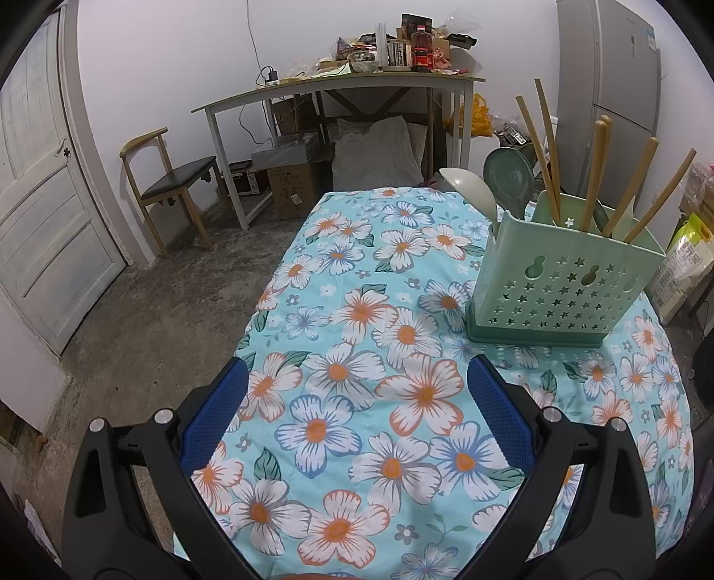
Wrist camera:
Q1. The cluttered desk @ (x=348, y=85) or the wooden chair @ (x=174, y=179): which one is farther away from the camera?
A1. wooden chair

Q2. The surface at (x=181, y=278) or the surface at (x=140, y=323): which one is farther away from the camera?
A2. surface at (x=181, y=278)

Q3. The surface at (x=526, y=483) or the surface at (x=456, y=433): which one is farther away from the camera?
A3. surface at (x=456, y=433)

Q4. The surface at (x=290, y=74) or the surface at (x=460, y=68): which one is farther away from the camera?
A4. surface at (x=460, y=68)

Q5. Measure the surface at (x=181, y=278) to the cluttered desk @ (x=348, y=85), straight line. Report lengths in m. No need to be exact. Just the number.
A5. 1.14

